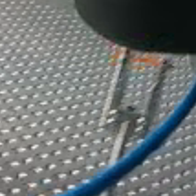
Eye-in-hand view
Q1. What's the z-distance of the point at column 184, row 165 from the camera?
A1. ~53.2 cm

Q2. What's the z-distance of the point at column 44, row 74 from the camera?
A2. ~61.9 cm

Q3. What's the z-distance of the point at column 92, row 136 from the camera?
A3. ~54.0 cm

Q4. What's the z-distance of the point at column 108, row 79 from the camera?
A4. ~63.9 cm

